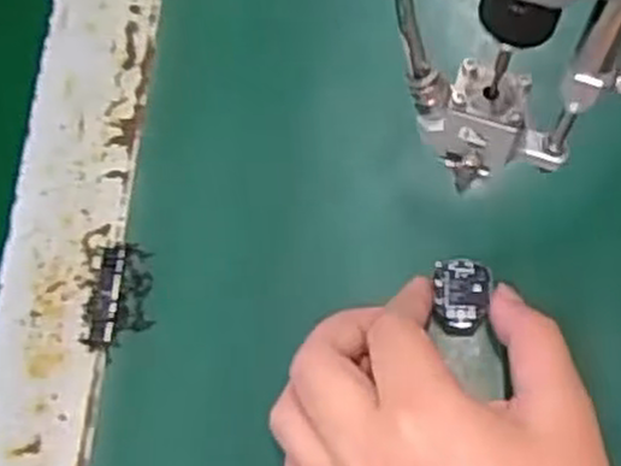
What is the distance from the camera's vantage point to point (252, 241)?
387mm

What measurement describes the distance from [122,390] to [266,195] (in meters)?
0.100

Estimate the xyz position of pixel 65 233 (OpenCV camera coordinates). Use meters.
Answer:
(-0.102, 0.000, 0.390)

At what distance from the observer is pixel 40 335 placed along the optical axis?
14.89 inches

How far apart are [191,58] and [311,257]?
0.107m

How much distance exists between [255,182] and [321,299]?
58 millimetres

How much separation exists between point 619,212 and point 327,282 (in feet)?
0.412

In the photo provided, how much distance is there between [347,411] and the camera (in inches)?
11.79

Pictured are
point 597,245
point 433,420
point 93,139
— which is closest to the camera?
point 433,420

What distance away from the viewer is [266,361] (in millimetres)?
377

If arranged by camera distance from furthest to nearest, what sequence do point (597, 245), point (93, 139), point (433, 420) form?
1. point (93, 139)
2. point (597, 245)
3. point (433, 420)

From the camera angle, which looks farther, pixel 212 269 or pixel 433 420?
pixel 212 269

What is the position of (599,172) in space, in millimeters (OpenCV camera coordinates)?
(120, -25, 360)

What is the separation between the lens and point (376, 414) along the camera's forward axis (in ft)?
0.948

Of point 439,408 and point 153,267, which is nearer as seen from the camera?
point 439,408

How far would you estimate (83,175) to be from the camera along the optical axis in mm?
398

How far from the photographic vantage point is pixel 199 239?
1.267ft

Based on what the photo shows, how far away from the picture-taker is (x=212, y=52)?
0.415 m

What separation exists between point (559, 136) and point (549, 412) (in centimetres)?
9.3

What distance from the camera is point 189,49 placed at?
0.414m

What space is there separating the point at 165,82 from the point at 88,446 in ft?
0.522

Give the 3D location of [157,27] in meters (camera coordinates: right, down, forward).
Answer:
(-0.068, -0.092, 0.417)

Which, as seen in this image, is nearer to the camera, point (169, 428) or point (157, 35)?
point (169, 428)
